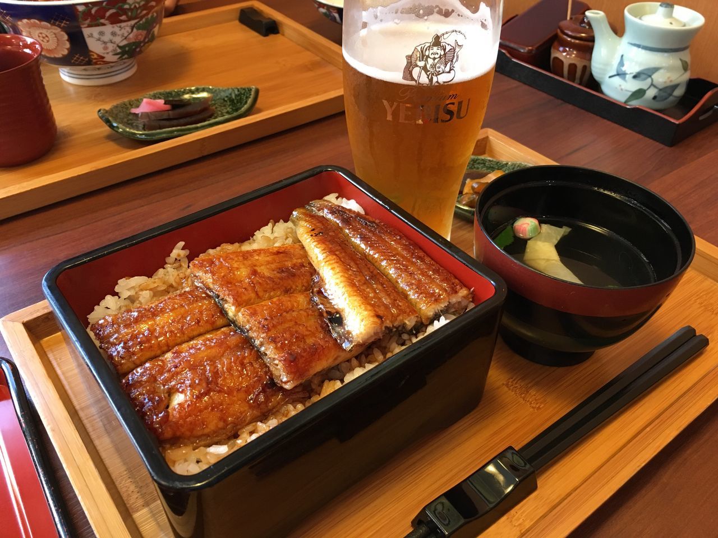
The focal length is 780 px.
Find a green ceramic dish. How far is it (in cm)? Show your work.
Position in the image: (220, 103)
Opposite edges: (105, 123), (256, 97)
Span in pixels = √((256 − 105)² + (123 − 97)²) = 153 px
Real span ≈ 11.7 cm
Distance from the camera = focal length × real span ÷ span in pixels = 780 × 11.7 ÷ 153 = 59.6 cm
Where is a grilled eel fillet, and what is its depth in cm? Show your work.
Position in the image: (204, 389)
Opposite edges: (132, 402), (304, 393)
Span in pixels = √((304 − 132)² + (402 − 393)²) = 172 px
Real span ≈ 7.5 cm
Distance from the camera = focal length × real span ÷ span in pixels = 780 × 7.5 ÷ 172 = 34.0 cm
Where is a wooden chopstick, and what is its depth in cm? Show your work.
Position in the image: (614, 397)
Opposite edges: (526, 460), (702, 335)
Span in pixels = √((702 − 526)² + (460 − 335)²) = 216 px
Real span ≈ 10.5 cm
Distance from the camera = focal length × real span ÷ span in pixels = 780 × 10.5 ÷ 216 = 37.9 cm
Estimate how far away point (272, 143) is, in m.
0.601
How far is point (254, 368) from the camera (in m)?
0.348
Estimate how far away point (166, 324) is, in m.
0.361
